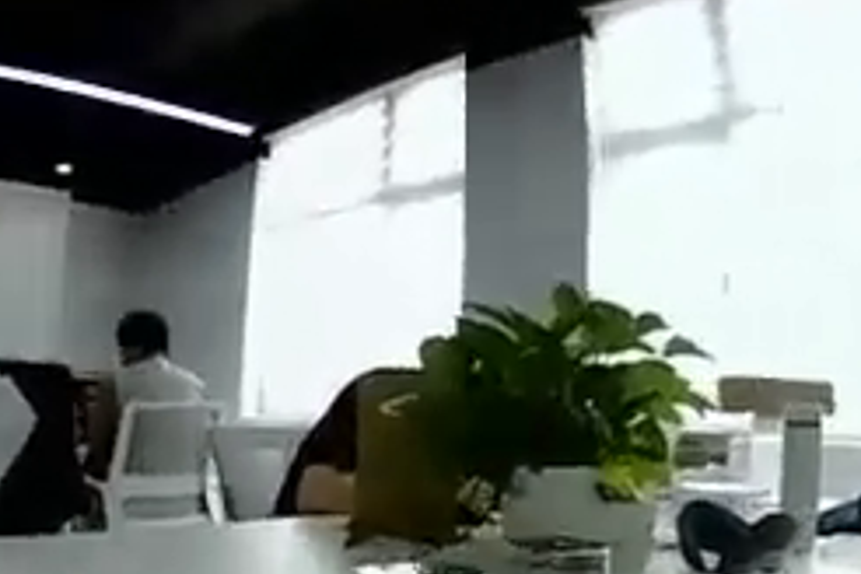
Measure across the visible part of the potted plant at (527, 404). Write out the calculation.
True size: about 35.7 cm
Edges: (421, 363), (669, 459)
Size in pixels = sqrt((669 - 421)^2 + (459 - 363)^2) = 266 px
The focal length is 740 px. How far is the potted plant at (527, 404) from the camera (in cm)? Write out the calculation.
Distance from the camera = focal length * true size / size in pixels = 740 * 35.7 / 266 = 99.3 cm
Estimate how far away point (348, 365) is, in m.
3.683
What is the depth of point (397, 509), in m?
1.065
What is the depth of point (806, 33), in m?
2.036
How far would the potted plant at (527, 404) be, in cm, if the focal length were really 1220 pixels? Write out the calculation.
Distance from the camera = focal length * true size / size in pixels = 1220 * 35.7 / 266 = 163.7 cm
